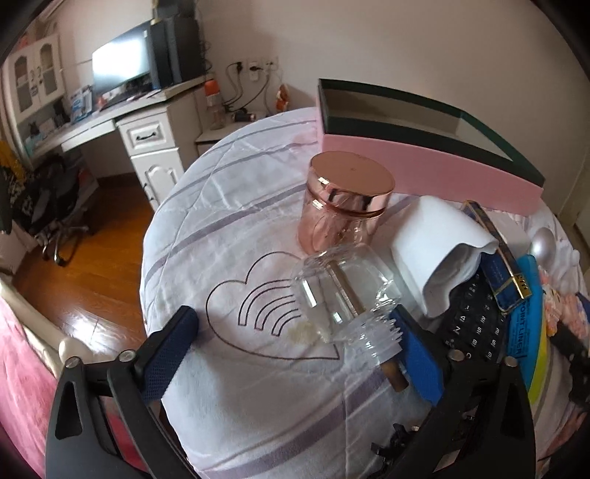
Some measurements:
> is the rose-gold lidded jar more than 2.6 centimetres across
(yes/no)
yes
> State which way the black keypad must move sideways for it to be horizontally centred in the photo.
left
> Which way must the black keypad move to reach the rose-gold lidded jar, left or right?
left
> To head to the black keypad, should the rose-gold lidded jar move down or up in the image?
down
